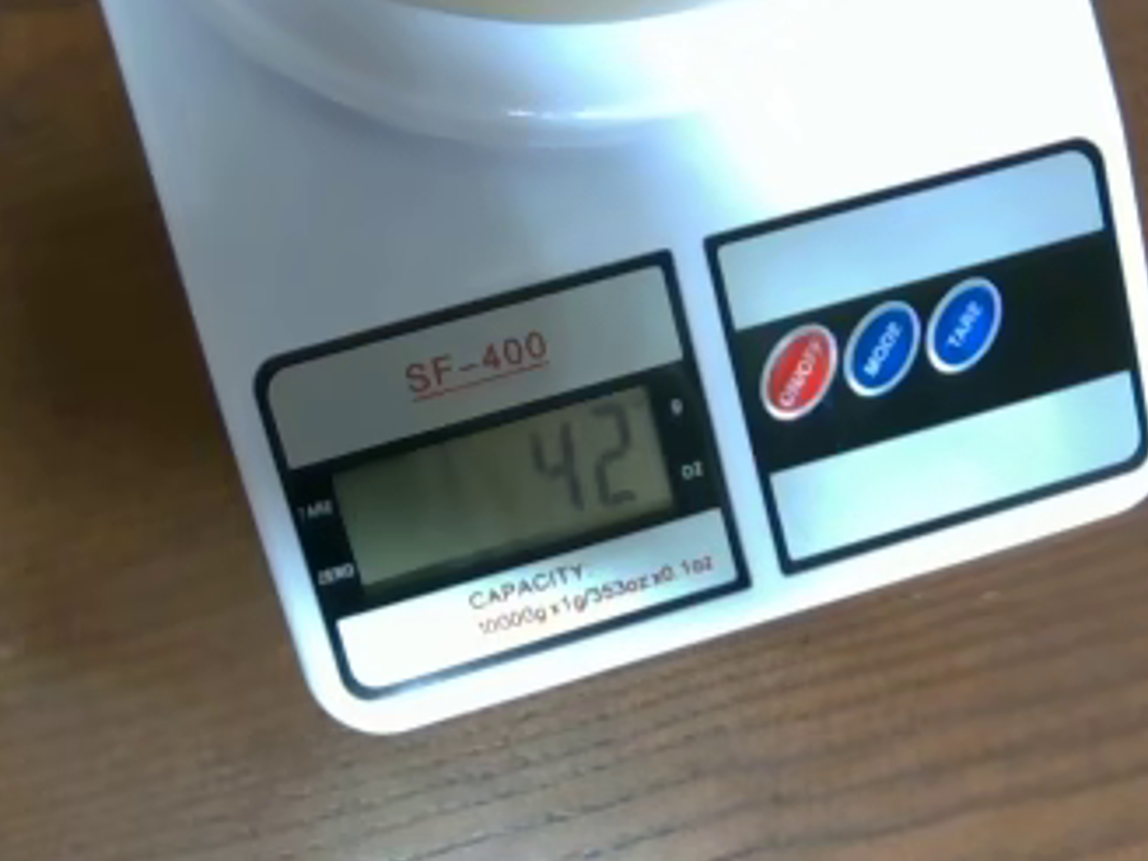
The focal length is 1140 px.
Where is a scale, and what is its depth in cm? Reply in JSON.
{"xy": [670, 285], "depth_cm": 17.6}
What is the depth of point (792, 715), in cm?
20.0
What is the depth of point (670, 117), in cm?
17.3
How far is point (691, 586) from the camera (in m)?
0.183
